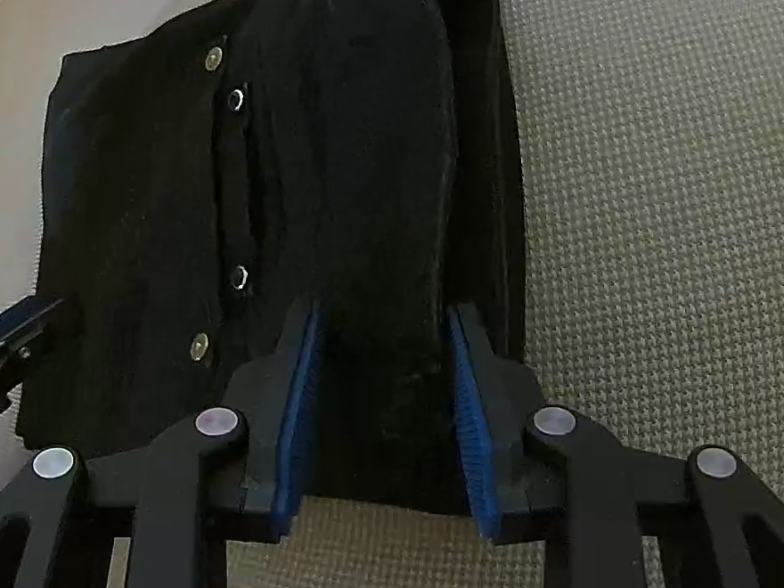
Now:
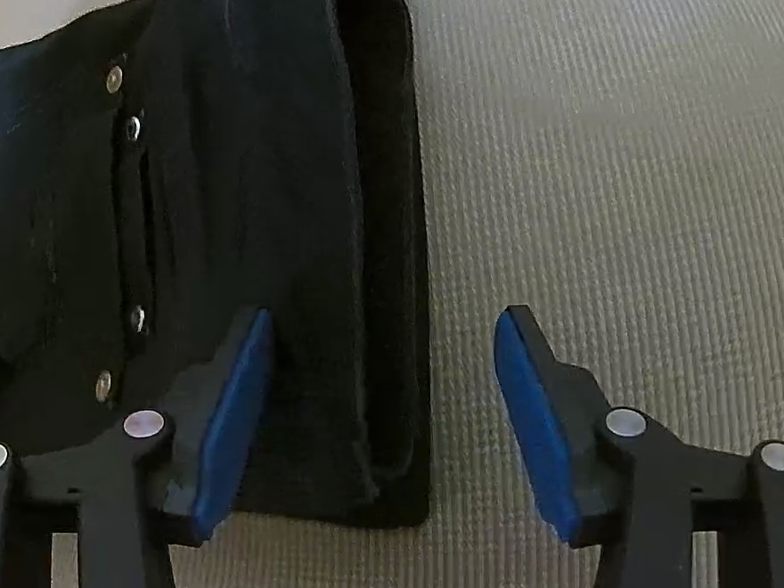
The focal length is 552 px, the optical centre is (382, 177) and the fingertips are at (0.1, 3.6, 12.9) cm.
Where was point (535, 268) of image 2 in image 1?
[625, 248]
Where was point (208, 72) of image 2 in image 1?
[307, 47]
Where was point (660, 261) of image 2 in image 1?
[749, 243]
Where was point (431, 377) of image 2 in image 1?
[522, 358]
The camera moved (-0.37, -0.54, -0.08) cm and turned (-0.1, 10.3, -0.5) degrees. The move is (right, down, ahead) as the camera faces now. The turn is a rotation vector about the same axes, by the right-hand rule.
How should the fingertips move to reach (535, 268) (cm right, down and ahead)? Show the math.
Same point in image 1: (625, 248)
Lens distortion: too large to triangulate
Estimated depth ≈ 15.4 cm
Right of the camera = (x − centre x) × depth / focal length = (535 − 382) × 15.4 / 552 = 4.3 cm
Down from the camera = (y − centre y) × depth / focal length = (268 − 177) × 15.4 / 552 = 2.5 cm
Offset = (right, down, depth) − fingertips = (4.3, 2.5, 15.4) − (0.1, 3.6, 12.9) = (4.2, -1.1, 2.5) cm
Between the fingers? no
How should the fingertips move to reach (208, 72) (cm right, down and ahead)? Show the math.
Same point in image 1: (307, 47)
Lens distortion: too large to triangulate
Estimated depth ≈ 15.9 cm
Right of the camera ≈ -5.3 cm
Down from the camera ≈ -3.2 cm
Offset = (right, down, depth) − fingertips = (-5.3, -3.2, 15.9) − (0.1, 3.6, 12.9) = (-5.4, -6.8, 3.0) cm
Between the fingers? no
